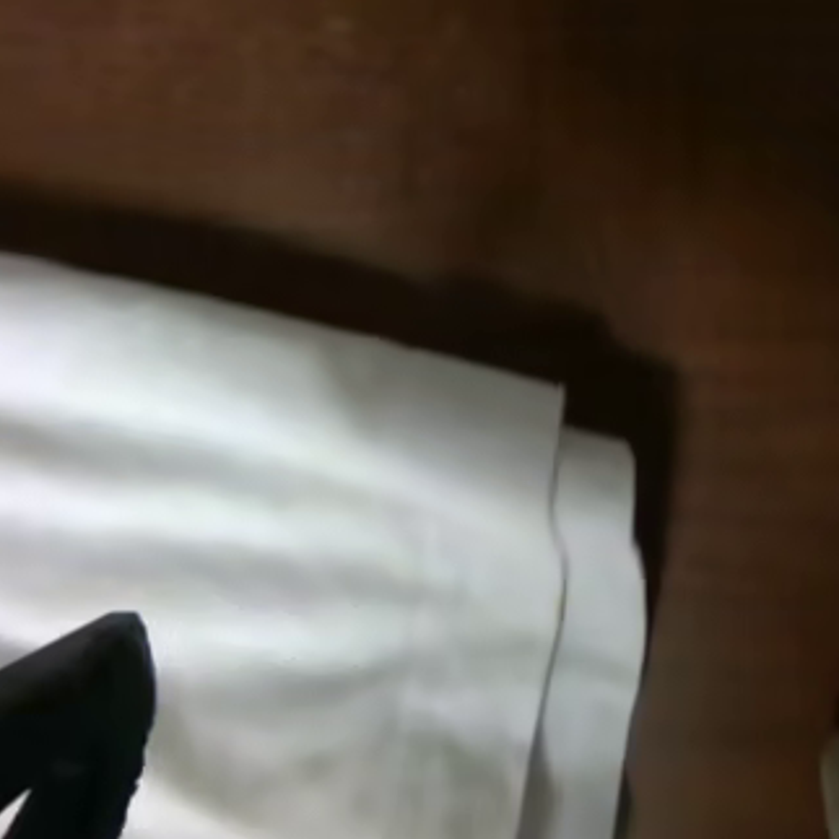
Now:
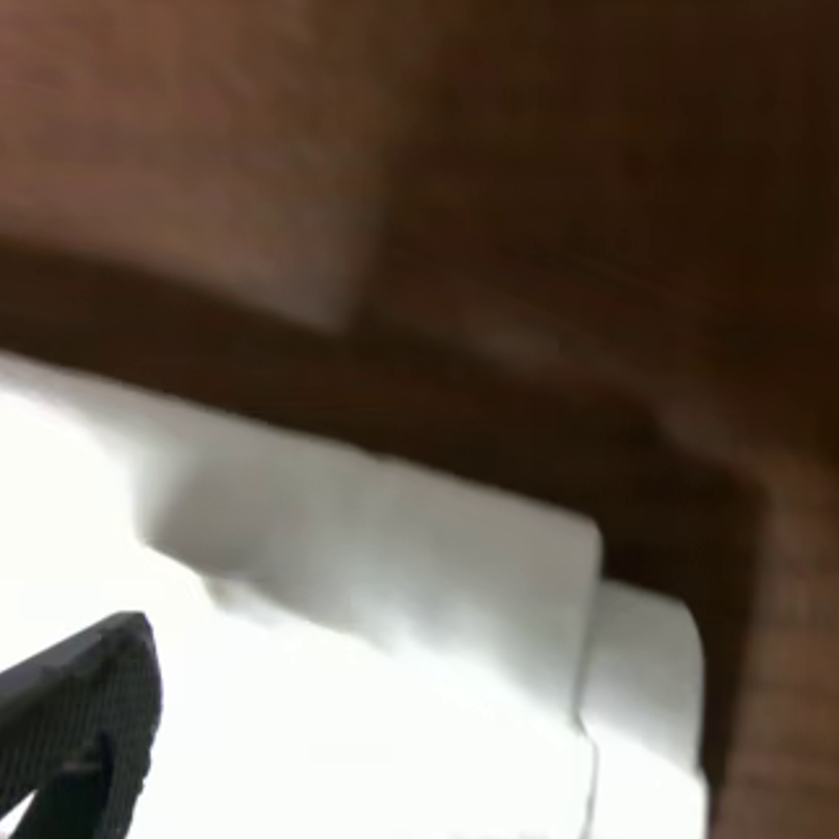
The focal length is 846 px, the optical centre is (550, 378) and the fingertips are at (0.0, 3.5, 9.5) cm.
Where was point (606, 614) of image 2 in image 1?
[572, 451]
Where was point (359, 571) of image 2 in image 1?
[397, 426]
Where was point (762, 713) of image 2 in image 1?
[684, 537]
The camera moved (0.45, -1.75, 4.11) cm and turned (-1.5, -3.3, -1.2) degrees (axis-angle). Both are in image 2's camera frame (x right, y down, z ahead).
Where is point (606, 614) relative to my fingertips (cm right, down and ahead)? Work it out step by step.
Match in image 1: (572, 451)
Lens distortion: small
Without the rotation = (572, 451) rotated by (1.5, 3.3, 1.2) degrees = (619, 430)
Shift in y = 430 - 614 = -184 px
Pixels from centre = 430 - 378 = 52 px
Depth = (focal length * move down - pixels from centre * move ahead) / shift = (846 * (-1.75) - 52 * 4.11) / (-184) = (-1480.5 - 213.72) / (-184) = -1694.22 / (-184) = 9.2 cm
Right of the camera = (x - centre x) * depth / focal length = (606 - 550) * 9.2 / 846 = 0.6 cm
Down from the camera = (y - centre y) * depth / focal length = (614 - 378) * 9.2 / 846 = 2.6 cm
From the fingertips = (right, down, depth) - fingertips = (0.6, 2.6, 9.2) - (0.0, 3.5, 9.5) = (0.6, -0.9, -0.3) cm
Would the fingertips close on that exact spot? yes
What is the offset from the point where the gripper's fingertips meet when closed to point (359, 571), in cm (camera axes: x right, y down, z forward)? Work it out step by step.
Match in image 1: (397, 426)
Lens distortion: small
Without the rotation = (397, 426) rotated by (1.5, 3.3, 1.2) degrees = (446, 401)
Shift in y = 401 - 571 = -170 px
Pixels from centre = 401 - 378 = 23 px
Depth = (focal length * move down - pixels from centre * move ahead) / shift = (846 * (-1.75) - 23 * 4.11) / (-170) = (-1480.5 - 94.53) / (-170) = -1575.03 / (-170) = 9.3 cm
Right of the camera = (x - centre x) * depth / focal length = (359 - 550) * 9.3 / 846 = -2.1 cm
Down from the camera = (y - centre y) * depth / focal length = (571 - 378) * 9.3 / 846 = 2.1 cm
From the fingertips = (right, down, depth) - fingertips = (-2.1, 2.1, 9.3) - (0.0, 3.5, 9.5) = (-2.1, -1.4, -0.2) cm
Would the fingertips close on that exact spot? maybe
